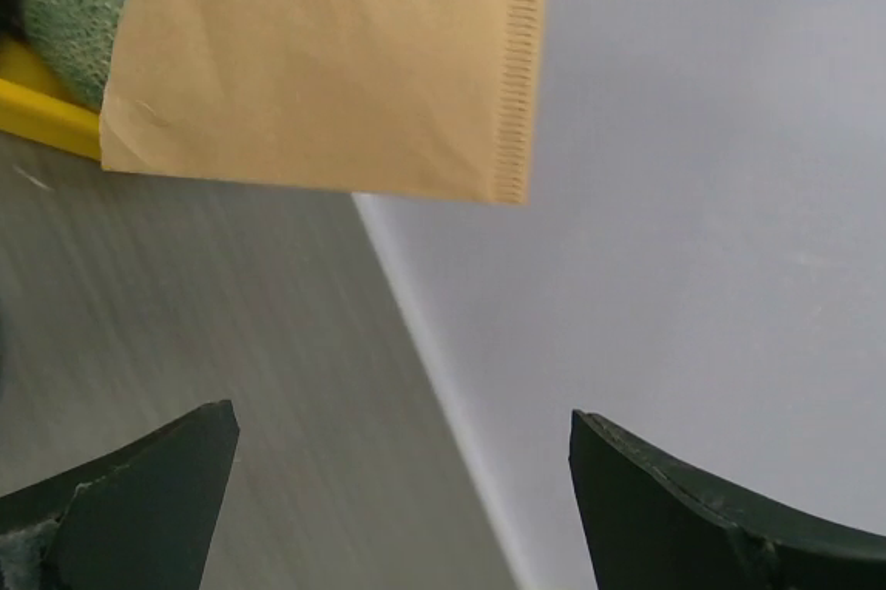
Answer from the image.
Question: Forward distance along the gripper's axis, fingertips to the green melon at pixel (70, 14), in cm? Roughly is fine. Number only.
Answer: 30

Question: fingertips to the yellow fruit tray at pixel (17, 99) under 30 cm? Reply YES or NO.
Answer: NO

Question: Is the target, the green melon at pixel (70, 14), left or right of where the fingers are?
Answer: left

